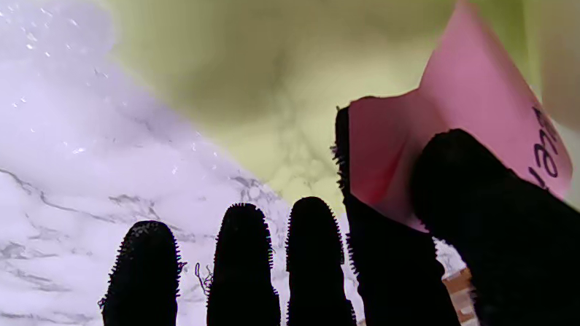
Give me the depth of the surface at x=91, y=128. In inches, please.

7.9 inches.

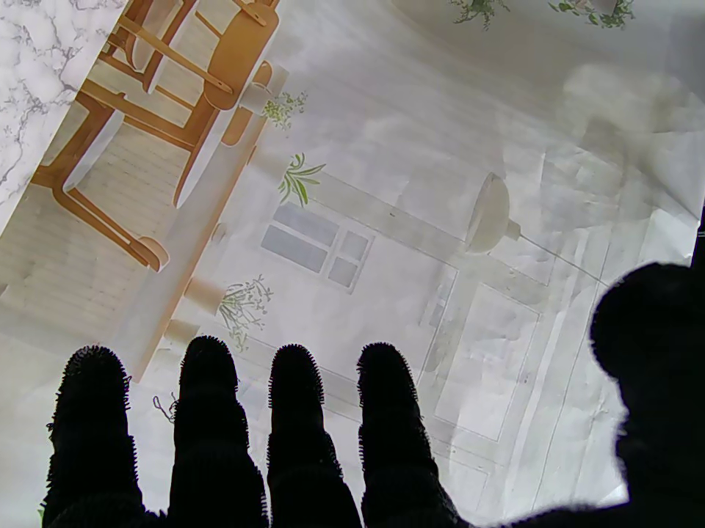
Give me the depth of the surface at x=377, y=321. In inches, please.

23.7 inches.

